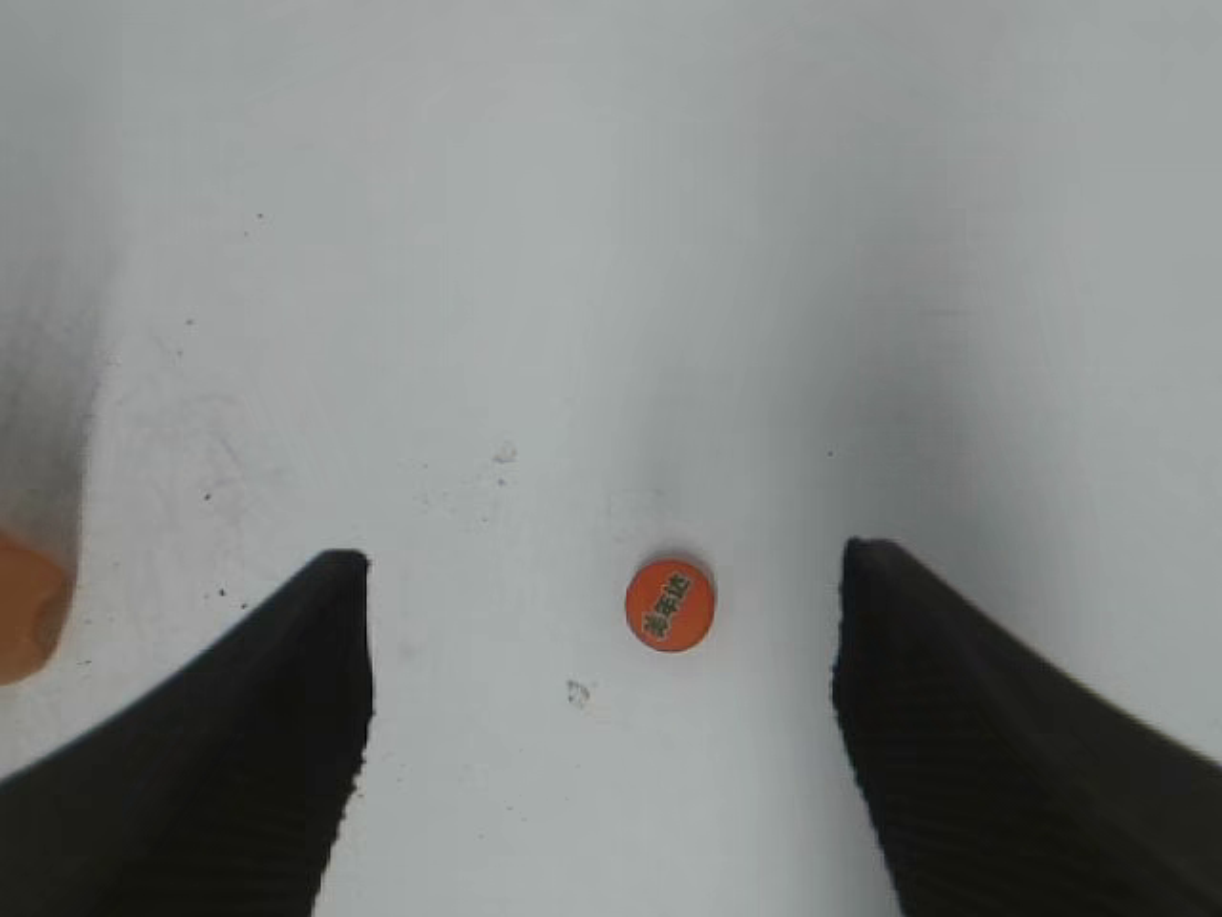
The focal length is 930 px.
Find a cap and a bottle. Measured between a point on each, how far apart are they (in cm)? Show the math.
Cap: at (667, 600), depth ≈ 29.8 cm
Bottle: at (29, 608), depth ≈ 32.2 cm
Gap in the image plane ≈ 21.6 cm
Depth gap = 32.2 − 29.8 = 2.4 cm
Total distance = √(gap in the image plane² + depth gap²) = √(21.6² + 2.4²) = 21.7 cm
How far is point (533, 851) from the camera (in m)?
0.303
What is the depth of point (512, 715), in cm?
31.1
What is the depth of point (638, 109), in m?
0.343
